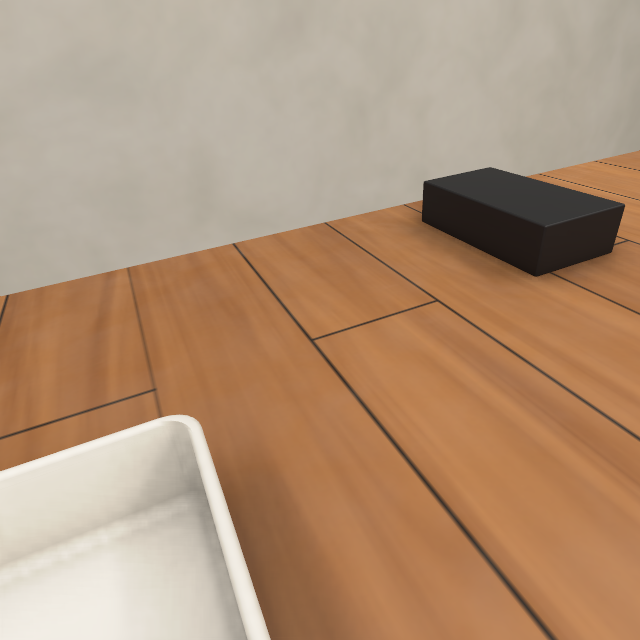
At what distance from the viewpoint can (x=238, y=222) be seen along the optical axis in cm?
201.9

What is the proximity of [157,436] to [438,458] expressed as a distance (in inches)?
5.86

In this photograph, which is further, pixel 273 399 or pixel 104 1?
pixel 104 1

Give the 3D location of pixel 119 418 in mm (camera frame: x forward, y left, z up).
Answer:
(300, 131, -65)

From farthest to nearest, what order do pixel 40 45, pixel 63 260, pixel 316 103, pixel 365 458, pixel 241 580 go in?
pixel 316 103 > pixel 63 260 > pixel 40 45 > pixel 365 458 > pixel 241 580

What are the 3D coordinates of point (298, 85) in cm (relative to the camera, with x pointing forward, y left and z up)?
(185.9, 8.7, 95.4)

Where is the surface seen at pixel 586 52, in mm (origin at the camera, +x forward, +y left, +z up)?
(2376, -1386, 1391)

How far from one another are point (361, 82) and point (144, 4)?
878mm

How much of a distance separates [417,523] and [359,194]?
2.111 metres

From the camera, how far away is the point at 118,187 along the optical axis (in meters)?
1.757

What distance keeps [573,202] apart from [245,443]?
38.0 cm

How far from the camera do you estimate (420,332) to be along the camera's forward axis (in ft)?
1.177

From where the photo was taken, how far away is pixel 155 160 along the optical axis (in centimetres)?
176.7

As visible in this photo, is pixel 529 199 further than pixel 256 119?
No

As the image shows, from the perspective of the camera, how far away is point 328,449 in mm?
264

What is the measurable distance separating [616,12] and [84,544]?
10.365ft

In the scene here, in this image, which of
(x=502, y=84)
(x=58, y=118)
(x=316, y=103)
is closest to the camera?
(x=58, y=118)

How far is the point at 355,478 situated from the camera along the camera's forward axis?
24.6 cm

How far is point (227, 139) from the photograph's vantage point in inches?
72.48

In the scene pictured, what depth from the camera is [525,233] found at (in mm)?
417

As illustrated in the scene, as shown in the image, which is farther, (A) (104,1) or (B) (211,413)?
(A) (104,1)

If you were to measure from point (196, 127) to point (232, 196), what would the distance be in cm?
30.3

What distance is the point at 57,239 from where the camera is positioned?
5.748 ft
